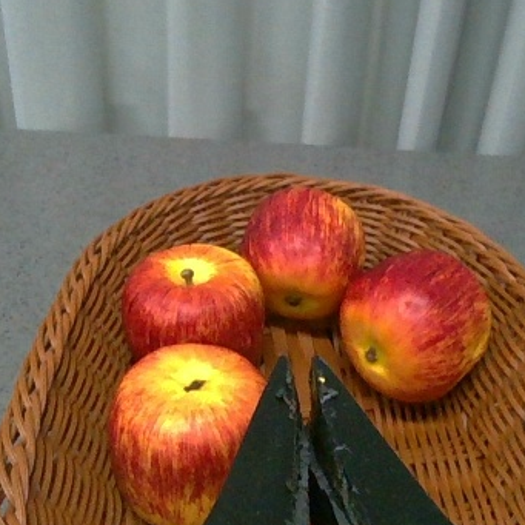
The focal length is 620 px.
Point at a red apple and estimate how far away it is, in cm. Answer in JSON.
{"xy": [193, 293], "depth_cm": 28.7}
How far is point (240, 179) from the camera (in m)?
0.41
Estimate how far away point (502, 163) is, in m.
0.61
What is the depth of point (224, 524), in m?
0.06
